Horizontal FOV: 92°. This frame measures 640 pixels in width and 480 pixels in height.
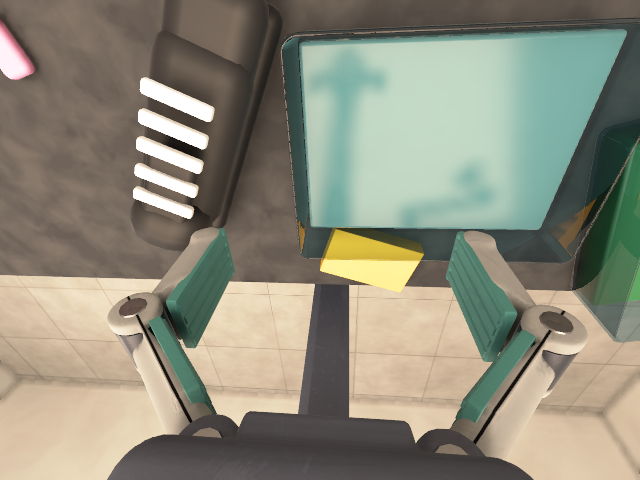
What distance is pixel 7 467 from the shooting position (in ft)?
5.931

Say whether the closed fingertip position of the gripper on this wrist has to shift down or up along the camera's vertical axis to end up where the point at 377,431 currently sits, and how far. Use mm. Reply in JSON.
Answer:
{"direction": "down", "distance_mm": 30}

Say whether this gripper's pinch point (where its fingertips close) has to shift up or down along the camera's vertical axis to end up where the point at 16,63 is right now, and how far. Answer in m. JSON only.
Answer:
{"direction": "up", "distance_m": 0.199}

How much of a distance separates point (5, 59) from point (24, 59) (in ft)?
0.057

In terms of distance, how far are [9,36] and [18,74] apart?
0.036 m

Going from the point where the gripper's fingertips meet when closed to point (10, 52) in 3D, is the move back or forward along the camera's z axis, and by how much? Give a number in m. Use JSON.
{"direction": "forward", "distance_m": 0.196}

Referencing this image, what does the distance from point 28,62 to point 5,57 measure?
0.062ft

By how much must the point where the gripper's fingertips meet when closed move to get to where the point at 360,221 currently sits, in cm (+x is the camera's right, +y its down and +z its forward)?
(4.3, -2.8, 25.3)

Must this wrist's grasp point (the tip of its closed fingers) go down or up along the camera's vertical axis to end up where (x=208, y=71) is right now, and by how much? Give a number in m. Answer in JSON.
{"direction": "up", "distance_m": 0.151}

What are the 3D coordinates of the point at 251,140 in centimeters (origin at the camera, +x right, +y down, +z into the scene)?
(-8.6, -12.4, 38.5)

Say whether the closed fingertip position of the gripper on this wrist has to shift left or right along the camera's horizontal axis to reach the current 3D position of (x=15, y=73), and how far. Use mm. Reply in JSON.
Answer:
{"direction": "left", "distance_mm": 348}

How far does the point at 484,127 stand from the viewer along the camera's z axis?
1.029ft

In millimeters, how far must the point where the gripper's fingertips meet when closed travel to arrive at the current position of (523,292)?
69

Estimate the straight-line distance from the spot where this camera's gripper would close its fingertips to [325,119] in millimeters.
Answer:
226

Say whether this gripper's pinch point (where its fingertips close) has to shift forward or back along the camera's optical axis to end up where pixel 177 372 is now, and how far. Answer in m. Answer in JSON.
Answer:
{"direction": "back", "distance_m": 0.059}

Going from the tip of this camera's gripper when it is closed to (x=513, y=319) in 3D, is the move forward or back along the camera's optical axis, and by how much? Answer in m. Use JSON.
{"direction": "back", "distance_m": 0.046}

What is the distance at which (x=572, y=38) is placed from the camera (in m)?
0.267

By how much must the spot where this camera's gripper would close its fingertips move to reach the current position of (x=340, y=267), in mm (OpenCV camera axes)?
(22, 35, 318)

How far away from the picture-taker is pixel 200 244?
0.398 ft

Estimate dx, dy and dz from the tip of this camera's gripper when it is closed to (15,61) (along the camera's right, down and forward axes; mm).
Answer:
(-341, -200, 201)
